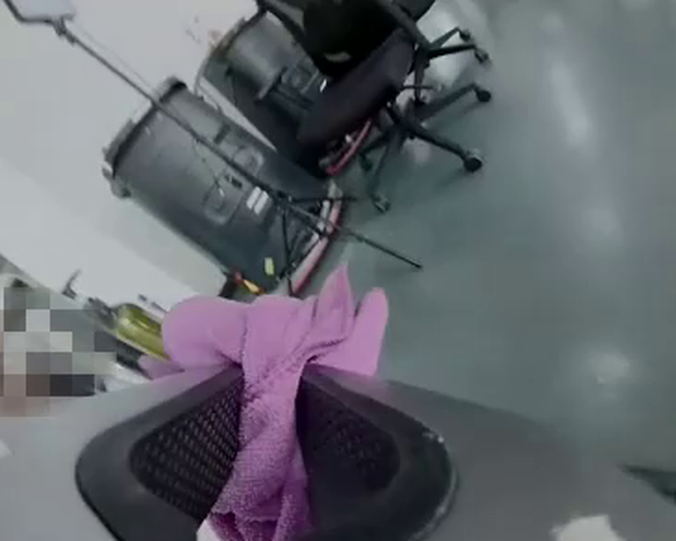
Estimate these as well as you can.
The image puts the point at <341, 251> at a depth of 1239 mm.
The distance between the lens and the point at <436, 117> is 1225 mm.
Looking through the camera, the point at <234, 219> is about 1096 mm away.
Of the point at <297, 100> and the point at <210, 76>, the shallower in depth is the point at <297, 100>.
The point at <484, 304> lies at roughly 721 mm from the camera.
Seen from the camera, the point at <217, 195> lies at a depth of 1037 mm.
In the real scene, the point at <484, 304> and the point at <341, 251> are separated by 656 mm, point to point.
